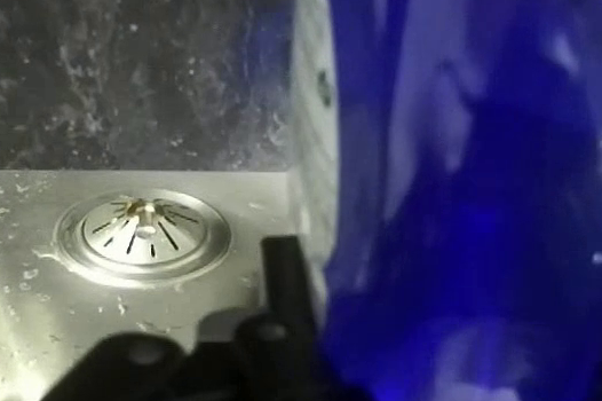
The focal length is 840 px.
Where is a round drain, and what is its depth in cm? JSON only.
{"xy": [143, 236], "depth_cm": 56.9}
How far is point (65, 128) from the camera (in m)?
0.251
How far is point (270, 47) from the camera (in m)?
0.227
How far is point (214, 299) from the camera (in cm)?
63.2
